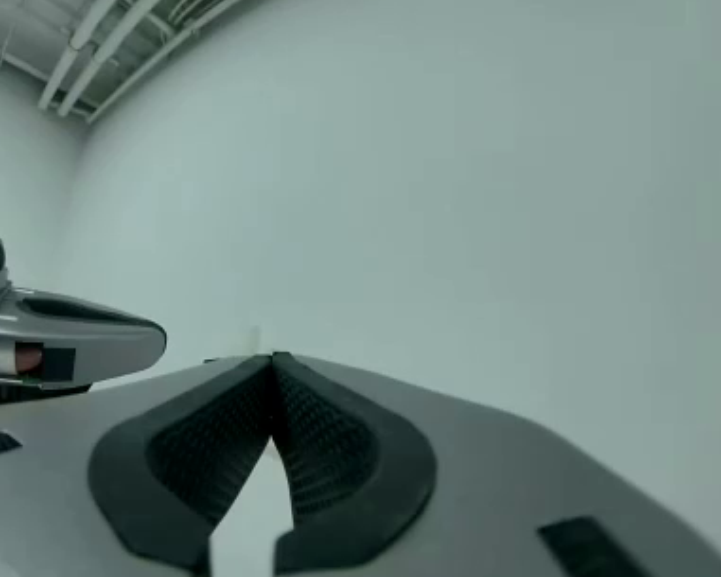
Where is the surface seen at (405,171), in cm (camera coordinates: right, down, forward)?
(9.4, -21.7, 52.8)

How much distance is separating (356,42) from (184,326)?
909mm

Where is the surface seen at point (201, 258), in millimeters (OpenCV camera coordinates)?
(-428, -69, 700)

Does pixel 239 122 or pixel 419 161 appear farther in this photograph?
pixel 239 122

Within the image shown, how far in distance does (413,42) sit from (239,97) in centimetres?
56.4

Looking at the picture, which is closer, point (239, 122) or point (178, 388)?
point (178, 388)

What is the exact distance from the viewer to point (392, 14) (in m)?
0.55

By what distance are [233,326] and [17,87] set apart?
2.63 meters

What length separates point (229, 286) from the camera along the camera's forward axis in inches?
25.73

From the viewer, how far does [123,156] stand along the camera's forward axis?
3.342 feet

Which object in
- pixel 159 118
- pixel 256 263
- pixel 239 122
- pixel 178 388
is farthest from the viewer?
pixel 159 118

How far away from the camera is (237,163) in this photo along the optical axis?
691mm

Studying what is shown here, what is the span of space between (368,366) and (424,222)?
0.878 ft

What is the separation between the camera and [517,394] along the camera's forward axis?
0.44m

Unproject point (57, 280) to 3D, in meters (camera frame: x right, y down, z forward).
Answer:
(-1.868, 0.078, 1.195)

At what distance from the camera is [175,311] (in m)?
0.72

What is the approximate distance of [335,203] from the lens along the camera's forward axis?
573 millimetres

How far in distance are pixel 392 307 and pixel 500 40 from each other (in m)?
0.59

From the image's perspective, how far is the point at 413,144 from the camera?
1.726ft

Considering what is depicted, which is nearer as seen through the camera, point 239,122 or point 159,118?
point 239,122

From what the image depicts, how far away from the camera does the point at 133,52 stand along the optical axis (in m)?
1.05

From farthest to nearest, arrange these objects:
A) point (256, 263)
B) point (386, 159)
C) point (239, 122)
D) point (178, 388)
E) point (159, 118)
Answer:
1. point (159, 118)
2. point (239, 122)
3. point (256, 263)
4. point (386, 159)
5. point (178, 388)

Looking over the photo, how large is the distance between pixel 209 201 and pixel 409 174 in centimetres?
56.4
